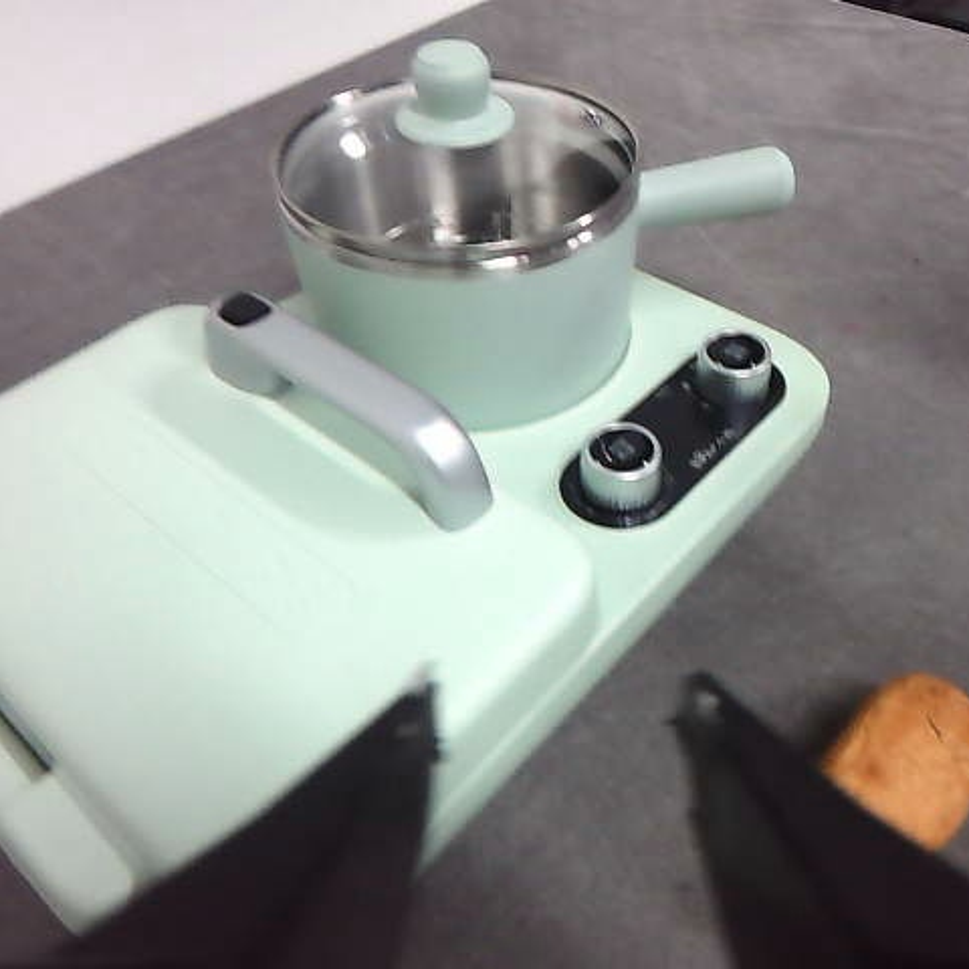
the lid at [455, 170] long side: 15.2 centimetres
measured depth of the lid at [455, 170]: 38.2 centimetres
